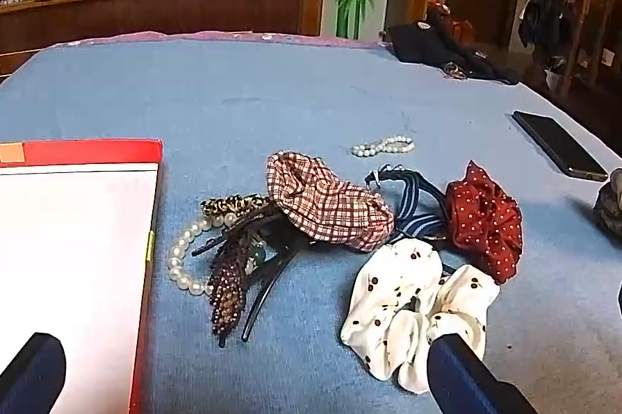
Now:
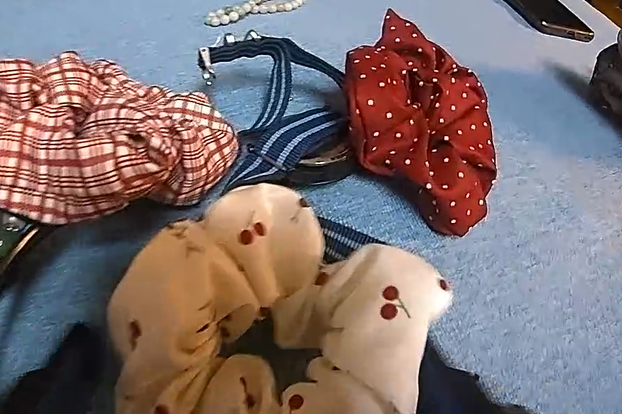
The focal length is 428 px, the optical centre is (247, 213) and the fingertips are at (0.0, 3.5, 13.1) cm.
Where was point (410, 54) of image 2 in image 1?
[481, 187]
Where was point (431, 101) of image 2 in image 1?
[491, 212]
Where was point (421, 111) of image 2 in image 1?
[485, 217]
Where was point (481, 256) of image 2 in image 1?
[511, 295]
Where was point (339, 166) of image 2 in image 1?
[441, 242]
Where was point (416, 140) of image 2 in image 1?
[482, 232]
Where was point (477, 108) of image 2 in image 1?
[514, 217]
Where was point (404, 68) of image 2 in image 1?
[478, 194]
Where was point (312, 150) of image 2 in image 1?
[429, 232]
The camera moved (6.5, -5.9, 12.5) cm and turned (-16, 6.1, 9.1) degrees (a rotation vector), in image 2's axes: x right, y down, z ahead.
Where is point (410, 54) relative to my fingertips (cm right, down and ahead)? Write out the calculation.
Match in image 1: (481, 187)
Lens distortion: too large to triangulate
Depth ≈ 16.8 cm
Right of the camera ≈ 7.1 cm
Down from the camera ≈ -6.9 cm
From the fingertips = (right, down, depth) - fingertips = (7.1, -6.9, 16.8) - (0.0, 3.5, 13.1) = (7.1, -10.4, 3.7) cm
Between the fingers? no
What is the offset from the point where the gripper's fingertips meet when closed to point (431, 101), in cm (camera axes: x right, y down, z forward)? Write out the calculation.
Match in image 1: (491, 212)
Lens distortion: too large to triangulate
Depth ≈ 14.7 cm
Right of the camera ≈ 6.9 cm
Down from the camera ≈ -4.2 cm
From the fingertips = (right, down, depth) - fingertips = (6.9, -4.2, 14.7) - (0.0, 3.5, 13.1) = (6.9, -7.7, 1.6) cm
Between the fingers? no
